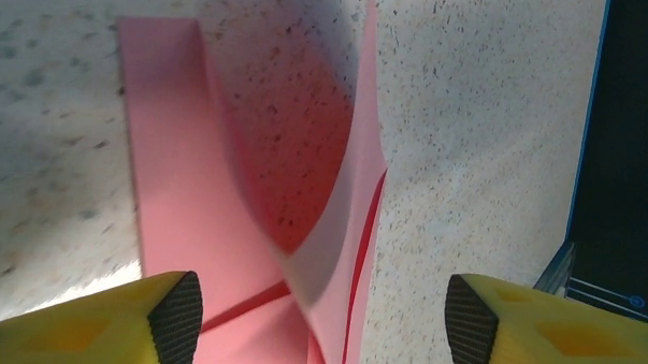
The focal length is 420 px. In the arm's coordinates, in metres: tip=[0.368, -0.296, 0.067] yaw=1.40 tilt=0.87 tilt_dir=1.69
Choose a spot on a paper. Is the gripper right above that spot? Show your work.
Paper: pixel (200, 206)
Where the gripper would land: (192, 222)
Error right in the picture ≈ 0.003 m
Error up in the picture ≈ 0.005 m
Picture right, in the arm's axes = (cos(yaw), sin(yaw)) = (cos(1.40), sin(1.40)) = (0.170, 0.985)
Picture up, in the arm's axes = (-sin(yaw), cos(yaw)) = (-0.985, 0.170)
Move = error right × picture right + error up × picture up = 0.003 × (0.170, 0.985) + 0.005 × (-0.985, 0.170) = (-0.004, 0.004) m
Goal = tip + move = (0.368, -0.296) + (-0.004, 0.004) = (0.364, -0.292) m
Length of the move = √((-0.004)² + 0.004²) = 0.006 m
Lined up (within 0.02 m)? 0.006 < 0.02, so yes
